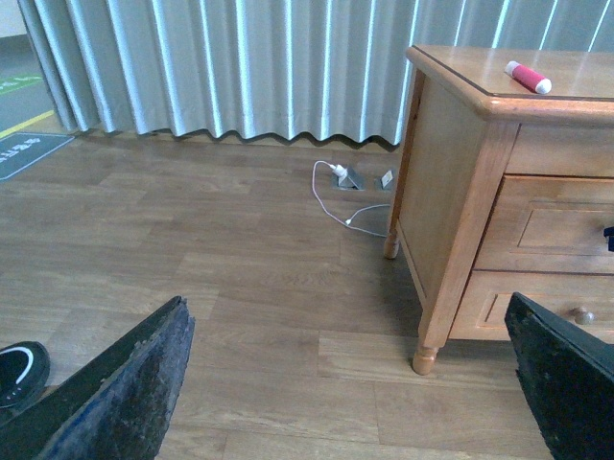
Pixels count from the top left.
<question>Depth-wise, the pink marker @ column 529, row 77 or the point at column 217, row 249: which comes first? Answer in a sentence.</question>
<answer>The pink marker @ column 529, row 77 is nearer the lens.</answer>
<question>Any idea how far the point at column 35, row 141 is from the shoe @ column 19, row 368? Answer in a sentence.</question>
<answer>I get 1.471 meters.</answer>
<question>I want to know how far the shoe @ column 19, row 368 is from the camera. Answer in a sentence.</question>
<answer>The shoe @ column 19, row 368 sits about 0.632 meters away.</answer>
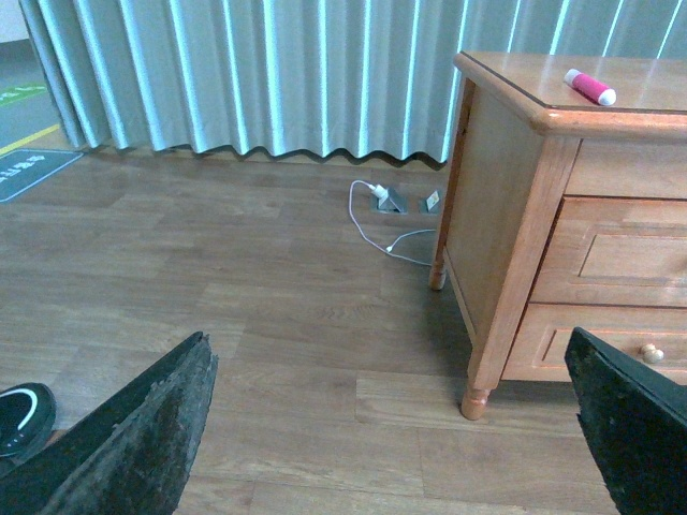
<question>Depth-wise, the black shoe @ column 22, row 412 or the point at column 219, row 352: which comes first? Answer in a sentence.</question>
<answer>The black shoe @ column 22, row 412 is nearer the lens.</answer>
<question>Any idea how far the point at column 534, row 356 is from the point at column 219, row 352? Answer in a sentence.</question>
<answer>I get 0.572 meters.</answer>
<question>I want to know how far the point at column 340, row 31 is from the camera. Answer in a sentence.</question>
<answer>The point at column 340, row 31 sits about 1.469 meters away.</answer>
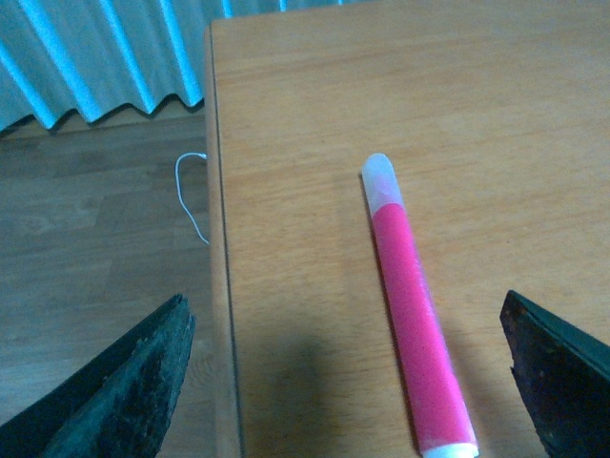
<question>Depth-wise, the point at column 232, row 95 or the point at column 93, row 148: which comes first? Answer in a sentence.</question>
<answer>The point at column 232, row 95 is nearer the lens.</answer>
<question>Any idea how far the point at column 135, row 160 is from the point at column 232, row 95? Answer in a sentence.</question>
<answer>I get 0.926 meters.</answer>
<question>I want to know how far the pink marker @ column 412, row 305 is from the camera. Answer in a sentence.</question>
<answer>The pink marker @ column 412, row 305 sits about 0.135 meters away.</answer>
